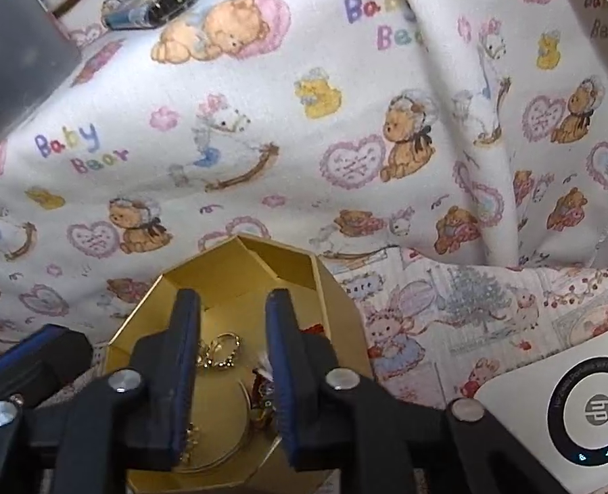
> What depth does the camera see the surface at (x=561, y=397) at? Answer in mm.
Close to 128 millimetres.
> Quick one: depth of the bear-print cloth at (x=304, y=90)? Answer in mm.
It's about 141 millimetres away.
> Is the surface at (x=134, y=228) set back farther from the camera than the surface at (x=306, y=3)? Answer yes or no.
yes
